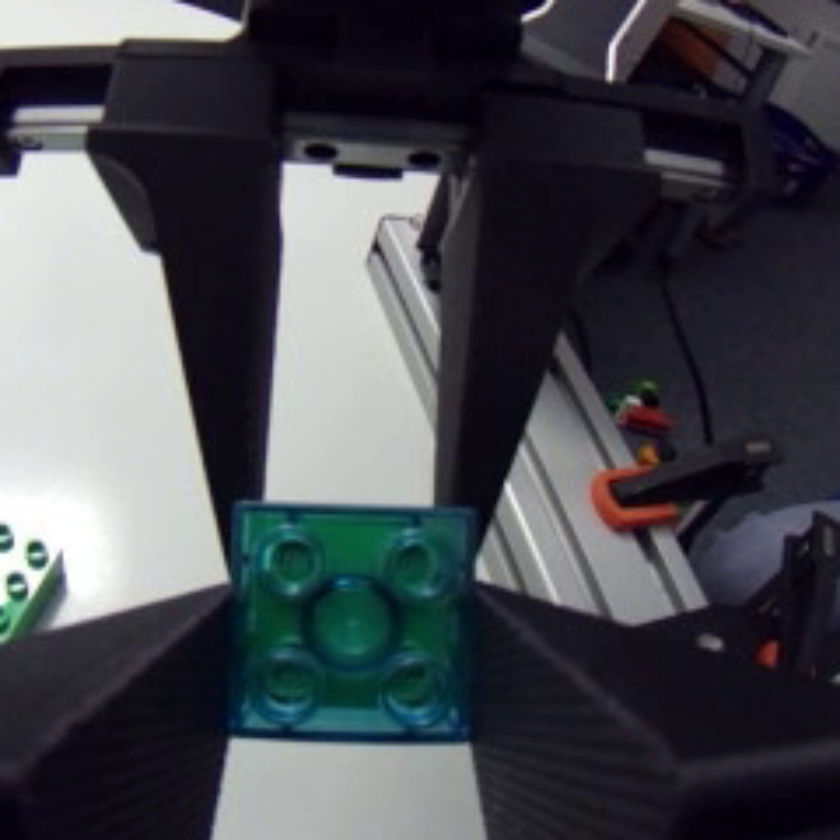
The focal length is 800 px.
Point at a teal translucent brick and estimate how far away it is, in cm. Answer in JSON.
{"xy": [355, 575], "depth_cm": 10.1}
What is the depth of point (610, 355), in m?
1.585
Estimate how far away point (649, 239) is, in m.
1.931
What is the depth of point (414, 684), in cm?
9.6
